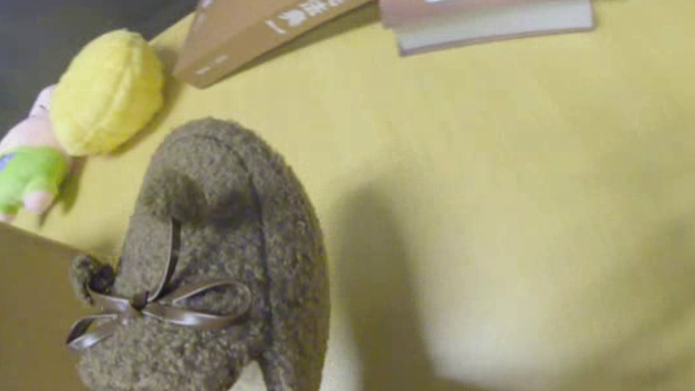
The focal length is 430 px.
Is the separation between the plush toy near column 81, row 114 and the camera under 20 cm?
No.
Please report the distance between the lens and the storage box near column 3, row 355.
Depth: 24.0 cm.
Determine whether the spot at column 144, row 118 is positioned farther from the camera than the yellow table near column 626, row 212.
Yes.
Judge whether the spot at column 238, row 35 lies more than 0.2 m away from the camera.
Yes.
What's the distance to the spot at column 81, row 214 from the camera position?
Somewhere near 46.8 cm.
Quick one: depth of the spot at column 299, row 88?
Approximately 37.5 cm.
